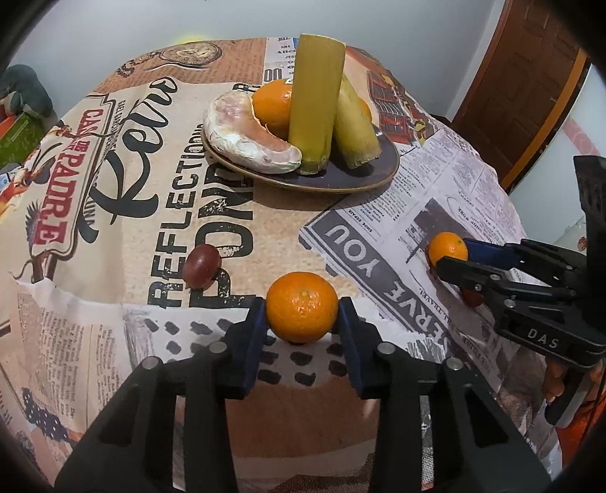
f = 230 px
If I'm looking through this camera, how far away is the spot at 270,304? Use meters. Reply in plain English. 0.107m from the camera.
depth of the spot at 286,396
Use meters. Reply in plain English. Maybe 0.100m.
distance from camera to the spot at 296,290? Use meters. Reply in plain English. I'd estimate 0.107m.
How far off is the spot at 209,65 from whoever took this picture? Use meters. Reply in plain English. 0.301m from the camera.
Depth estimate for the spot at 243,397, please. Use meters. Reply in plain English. Somewhere near 0.063m.
